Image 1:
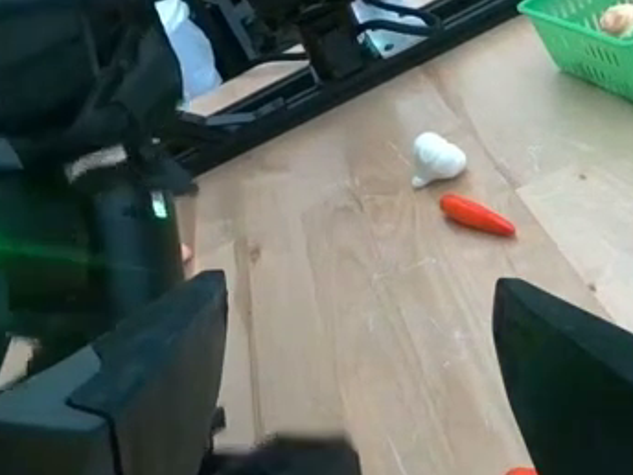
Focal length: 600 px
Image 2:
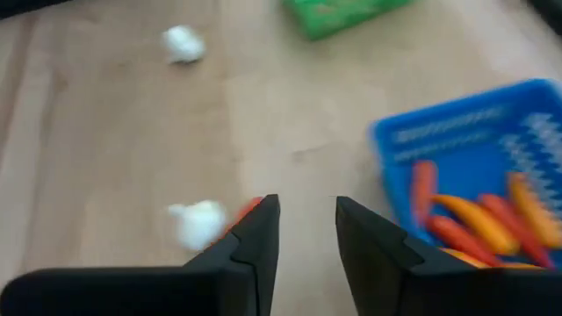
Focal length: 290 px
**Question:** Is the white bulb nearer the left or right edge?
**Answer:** left

